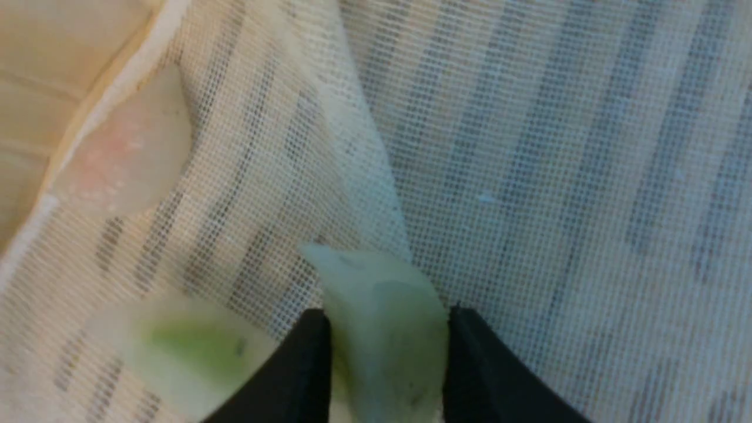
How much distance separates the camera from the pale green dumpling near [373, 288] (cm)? 11.5 centimeters.
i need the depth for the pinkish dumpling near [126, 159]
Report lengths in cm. 12.8 centimeters.
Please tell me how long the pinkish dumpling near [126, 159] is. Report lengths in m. 0.037 meters.
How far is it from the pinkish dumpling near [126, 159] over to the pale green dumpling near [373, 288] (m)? 0.068 meters.
